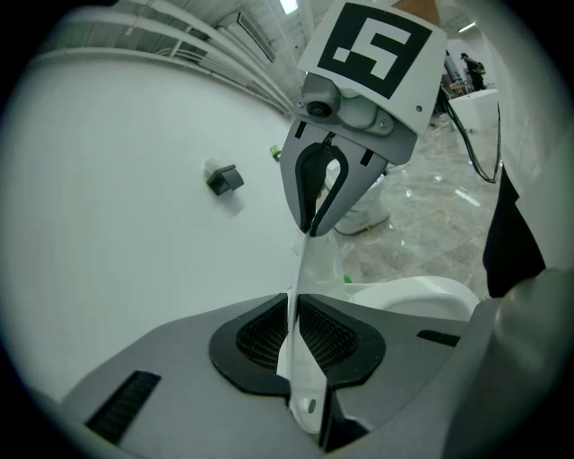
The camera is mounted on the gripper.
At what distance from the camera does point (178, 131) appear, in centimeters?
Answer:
55.5 centimeters.
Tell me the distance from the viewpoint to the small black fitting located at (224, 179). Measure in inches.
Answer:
24.9 inches.
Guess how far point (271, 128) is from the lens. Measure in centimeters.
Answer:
207.5 centimeters.
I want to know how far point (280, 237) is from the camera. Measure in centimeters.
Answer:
101.0 centimeters.
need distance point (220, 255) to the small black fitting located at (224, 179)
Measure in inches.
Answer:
14.8 inches.
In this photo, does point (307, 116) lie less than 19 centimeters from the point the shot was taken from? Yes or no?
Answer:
Yes.
